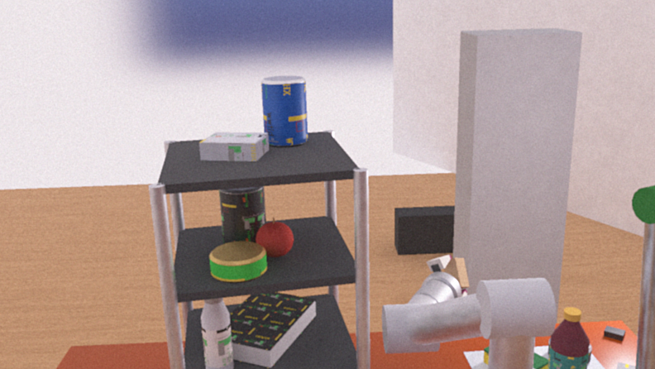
Query: At what distance from the camera does the box at pixel (457, 271) appear? Tell me briefly.
Result: Close to 1.31 m.
Query: Is the surface at (646, 200) out past 0.5 m from the camera? Yes or no?
Result: yes
Query: I'd like to know the distance between the surface at (529, 148) and the box at pixel (457, 271). Answer in a sentence.
Result: They're about 1.21 m apart.
Query: I need to know if the surface at (478, 148) is closer than 4.4 m to the camera. Yes or no?
Result: yes
